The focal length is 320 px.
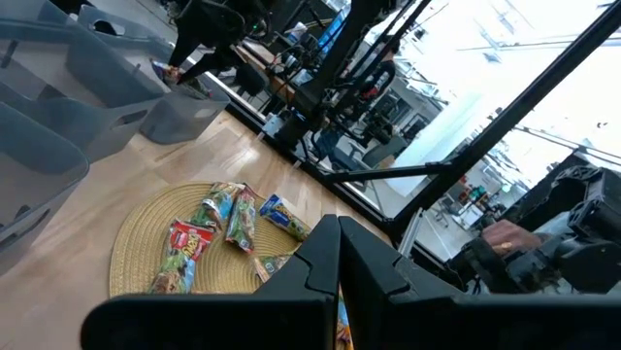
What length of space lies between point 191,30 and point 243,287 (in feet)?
1.016

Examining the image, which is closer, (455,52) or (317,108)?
(317,108)

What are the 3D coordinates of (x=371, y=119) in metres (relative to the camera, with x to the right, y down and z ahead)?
(0.309, -0.313, 1.683)

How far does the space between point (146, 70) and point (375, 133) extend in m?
1.305

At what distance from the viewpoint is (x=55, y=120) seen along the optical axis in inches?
9.94

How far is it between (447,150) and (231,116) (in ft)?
10.533

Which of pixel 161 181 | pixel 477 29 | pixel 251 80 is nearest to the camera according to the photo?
pixel 161 181

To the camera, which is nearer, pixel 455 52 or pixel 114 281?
pixel 114 281

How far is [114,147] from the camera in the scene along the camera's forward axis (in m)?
0.326

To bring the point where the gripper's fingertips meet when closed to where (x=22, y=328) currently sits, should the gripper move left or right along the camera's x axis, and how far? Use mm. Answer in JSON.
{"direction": "left", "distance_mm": 176}

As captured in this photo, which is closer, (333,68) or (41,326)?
(41,326)

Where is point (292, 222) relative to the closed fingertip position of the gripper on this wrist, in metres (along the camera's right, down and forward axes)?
(-0.040, 0.045, 0.346)

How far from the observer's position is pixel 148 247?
27.5 cm

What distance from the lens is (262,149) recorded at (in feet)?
2.134

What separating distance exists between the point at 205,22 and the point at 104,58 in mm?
130

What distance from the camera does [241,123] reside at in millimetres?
676

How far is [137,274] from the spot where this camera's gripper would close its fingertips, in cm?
21.2

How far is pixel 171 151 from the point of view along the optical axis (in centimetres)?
41.6

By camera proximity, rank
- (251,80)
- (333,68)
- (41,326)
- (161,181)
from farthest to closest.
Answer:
(333,68)
(251,80)
(161,181)
(41,326)

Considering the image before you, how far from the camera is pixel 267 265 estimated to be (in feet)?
1.185

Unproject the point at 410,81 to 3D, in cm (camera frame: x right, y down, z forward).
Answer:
(115.4, -114.1, 370.9)

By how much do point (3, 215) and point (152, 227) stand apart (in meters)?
0.104

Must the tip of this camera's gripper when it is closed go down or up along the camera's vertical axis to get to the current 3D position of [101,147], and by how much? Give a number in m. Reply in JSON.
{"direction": "up", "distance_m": 0.048}

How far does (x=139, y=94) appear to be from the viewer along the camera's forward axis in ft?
1.236

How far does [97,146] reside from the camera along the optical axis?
0.945 ft

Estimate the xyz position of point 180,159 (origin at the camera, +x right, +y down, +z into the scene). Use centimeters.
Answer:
(-17.6, -2.4, 41.6)

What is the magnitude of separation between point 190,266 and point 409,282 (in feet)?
0.862
